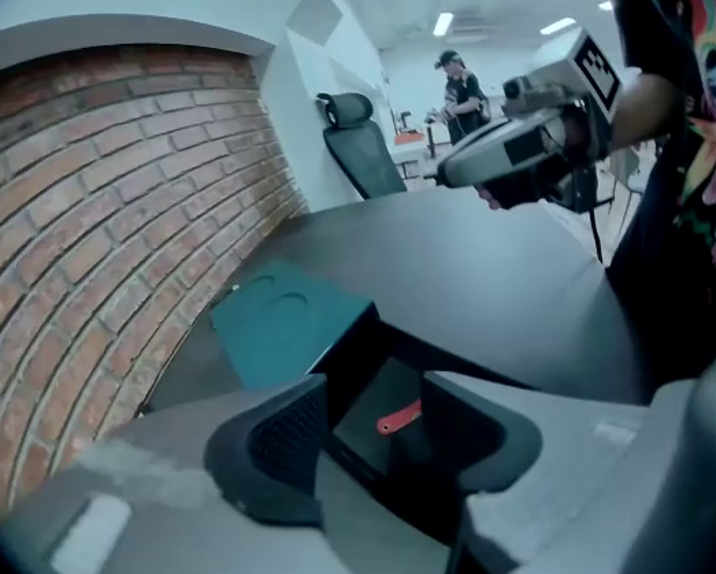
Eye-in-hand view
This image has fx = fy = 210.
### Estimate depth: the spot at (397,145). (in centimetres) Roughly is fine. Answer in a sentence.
The spot at (397,145) lies at roughly 152 cm from the camera.

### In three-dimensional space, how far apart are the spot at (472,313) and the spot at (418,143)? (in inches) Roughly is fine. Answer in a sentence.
The 3D distance between the spot at (472,313) and the spot at (418,143) comes to 67 in.

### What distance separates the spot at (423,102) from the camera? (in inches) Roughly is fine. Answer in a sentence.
The estimated depth of the spot at (423,102) from the camera is 112 in.

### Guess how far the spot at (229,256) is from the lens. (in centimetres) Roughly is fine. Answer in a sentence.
From the viewpoint of this photo, the spot at (229,256) is 53 cm away.

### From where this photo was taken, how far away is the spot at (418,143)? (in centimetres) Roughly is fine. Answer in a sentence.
The estimated depth of the spot at (418,143) from the camera is 141 cm.

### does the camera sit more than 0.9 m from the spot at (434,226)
no

